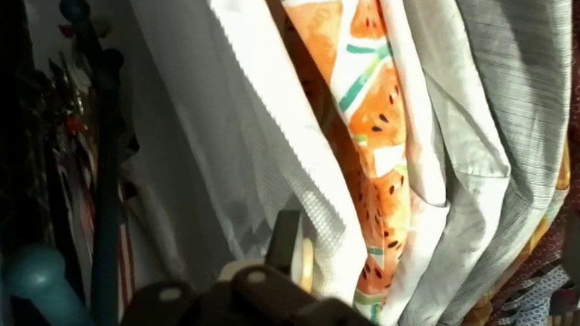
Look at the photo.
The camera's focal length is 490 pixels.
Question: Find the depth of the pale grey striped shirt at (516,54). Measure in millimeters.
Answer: 256 millimeters

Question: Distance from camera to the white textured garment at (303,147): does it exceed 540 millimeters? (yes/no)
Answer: No

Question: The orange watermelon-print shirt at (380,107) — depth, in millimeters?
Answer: 265 millimeters

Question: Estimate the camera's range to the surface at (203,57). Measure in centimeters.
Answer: 37.5 centimeters

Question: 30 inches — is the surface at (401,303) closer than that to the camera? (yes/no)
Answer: Yes

